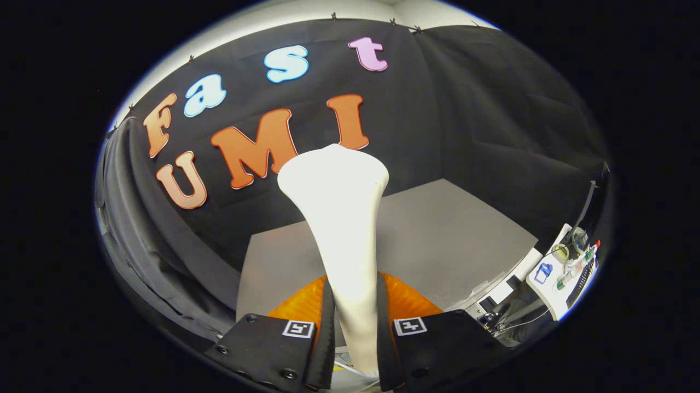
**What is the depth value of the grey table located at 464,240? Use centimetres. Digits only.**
25.2

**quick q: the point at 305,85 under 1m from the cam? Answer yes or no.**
Yes.

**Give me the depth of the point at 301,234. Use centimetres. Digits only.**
36.7

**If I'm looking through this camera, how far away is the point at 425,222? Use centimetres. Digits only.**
30.8

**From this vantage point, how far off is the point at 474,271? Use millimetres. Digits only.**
199

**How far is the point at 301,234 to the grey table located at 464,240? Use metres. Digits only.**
0.318

